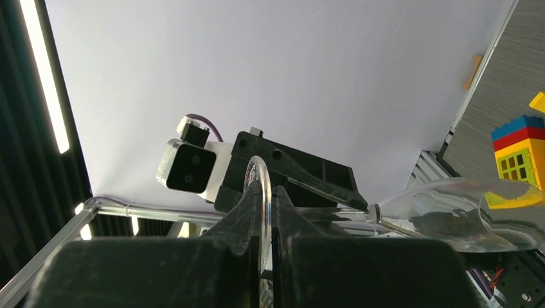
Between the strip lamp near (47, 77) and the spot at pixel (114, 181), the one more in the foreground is the spot at pixel (114, 181).
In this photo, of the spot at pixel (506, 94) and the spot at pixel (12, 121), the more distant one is the spot at pixel (12, 121).
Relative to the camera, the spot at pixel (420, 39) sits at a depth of 0.617 m.
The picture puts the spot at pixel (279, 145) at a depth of 0.235 m.
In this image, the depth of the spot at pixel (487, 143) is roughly 0.537 m.
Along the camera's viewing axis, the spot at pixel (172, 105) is 0.689 m out.
